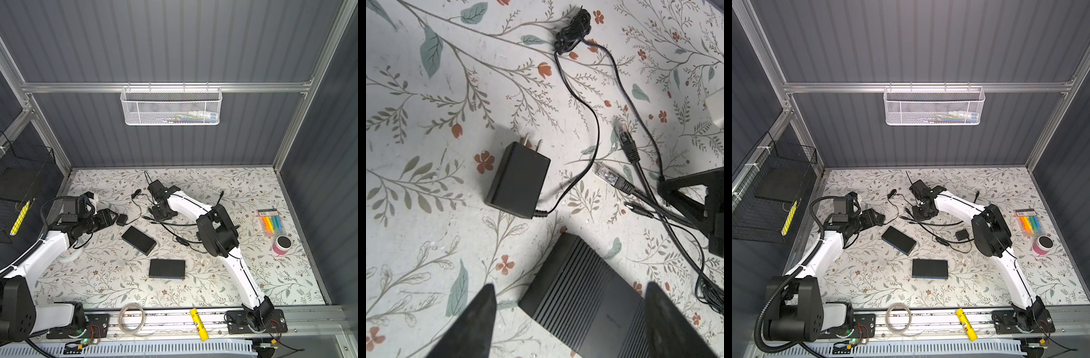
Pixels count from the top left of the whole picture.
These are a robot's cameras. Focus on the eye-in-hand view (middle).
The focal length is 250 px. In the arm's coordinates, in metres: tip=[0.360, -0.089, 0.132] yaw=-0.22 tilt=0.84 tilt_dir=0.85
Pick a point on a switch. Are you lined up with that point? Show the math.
Switch: at (583, 316)
Going straight down, the gripper lands at: (495, 260)
Error right in the image ≈ 0.068 m
Error up in the image ≈ -0.041 m
Image right, in the arm's axes = (cos(yaw), sin(yaw)) = (cos(-0.22), sin(-0.22)) = (0.976, -0.218)
Image up, in the arm's axes = (-sin(yaw), cos(yaw)) = (0.218, 0.976)
Move = error right · image right + error up · image up = 0.068 · (0.976, -0.218) + (-0.041) · (0.218, 0.976) = (0.057, -0.055) m
Goal = tip + move = (0.360, -0.089) + (0.057, -0.055) = (0.417, -0.144) m
Distance to move = √(0.057² + (-0.055)²) = 0.079 m
Lined up (within 0.02 m)? 0.079 ≥ 0.02, so no
